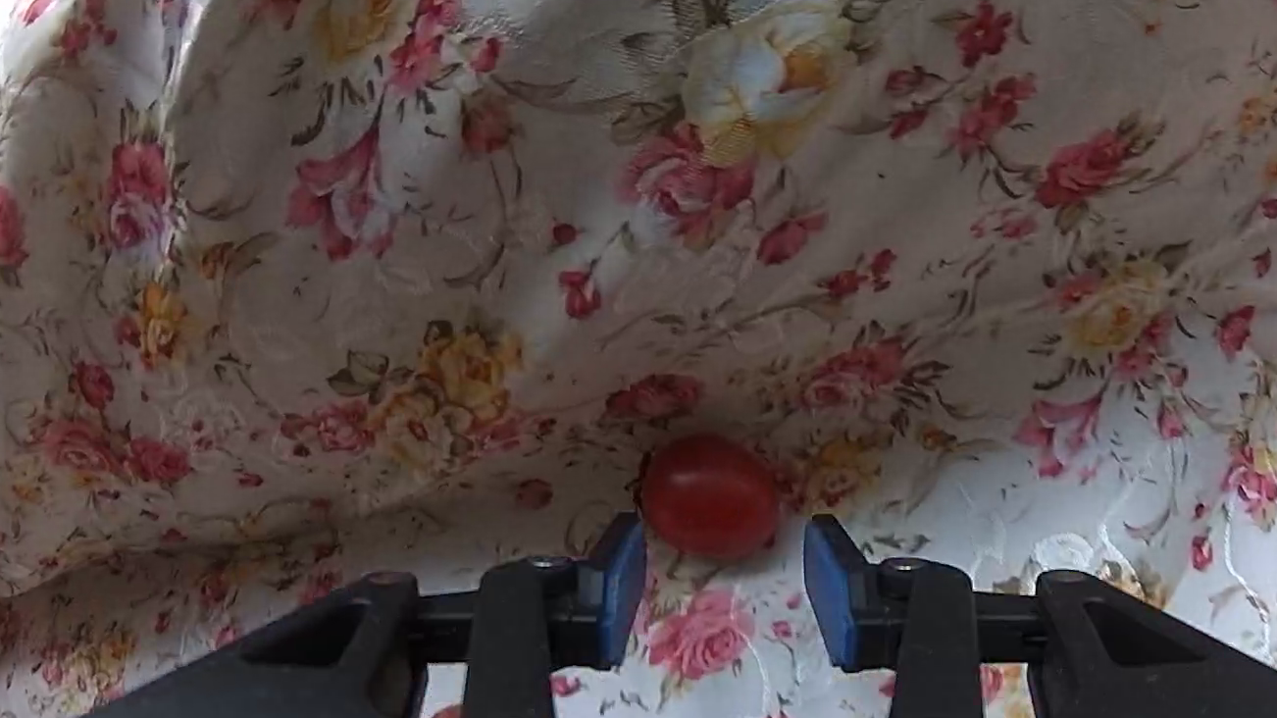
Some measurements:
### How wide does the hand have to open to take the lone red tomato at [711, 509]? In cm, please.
Approximately 4.1 centimeters

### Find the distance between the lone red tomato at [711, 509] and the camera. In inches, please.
Approximately 7.5 inches

